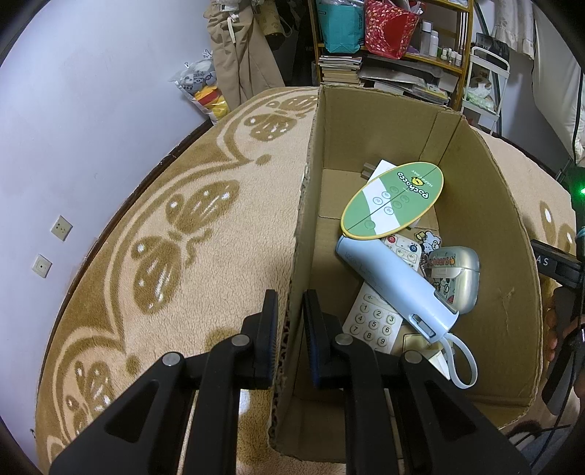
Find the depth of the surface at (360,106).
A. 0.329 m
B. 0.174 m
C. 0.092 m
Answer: B. 0.174 m
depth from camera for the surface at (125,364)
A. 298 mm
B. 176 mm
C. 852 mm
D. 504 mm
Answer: B. 176 mm
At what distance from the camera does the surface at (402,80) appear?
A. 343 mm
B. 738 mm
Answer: B. 738 mm
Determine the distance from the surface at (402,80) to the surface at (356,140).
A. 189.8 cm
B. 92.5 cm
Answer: B. 92.5 cm
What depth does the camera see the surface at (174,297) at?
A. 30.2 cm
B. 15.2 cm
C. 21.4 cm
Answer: C. 21.4 cm
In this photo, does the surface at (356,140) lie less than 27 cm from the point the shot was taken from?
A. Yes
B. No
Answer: A. Yes
